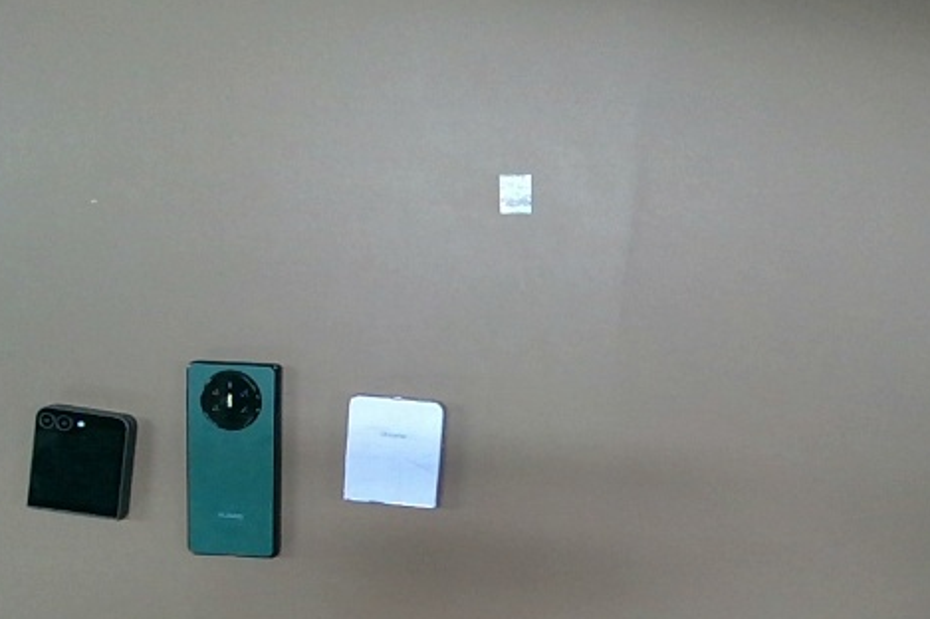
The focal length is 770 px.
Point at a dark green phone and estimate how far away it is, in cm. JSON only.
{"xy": [231, 397], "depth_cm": 60.0}
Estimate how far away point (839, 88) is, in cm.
59.3
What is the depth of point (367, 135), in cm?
58.8
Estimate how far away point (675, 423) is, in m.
0.624
